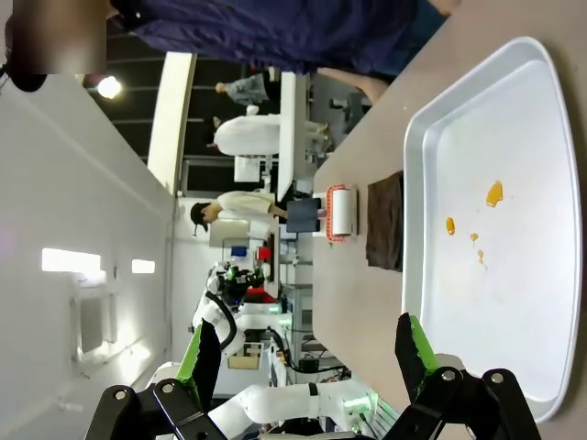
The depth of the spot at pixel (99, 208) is 3.03 m.
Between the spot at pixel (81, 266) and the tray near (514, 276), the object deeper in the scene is the spot at pixel (81, 266).
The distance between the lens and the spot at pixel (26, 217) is 1.78 m.
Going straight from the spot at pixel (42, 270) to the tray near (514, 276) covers 2.70 m.
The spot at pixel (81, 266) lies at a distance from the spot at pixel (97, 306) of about 0.54 m.
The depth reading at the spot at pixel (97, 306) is 2.92 m.
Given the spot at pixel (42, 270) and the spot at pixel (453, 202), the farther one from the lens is the spot at pixel (42, 270).
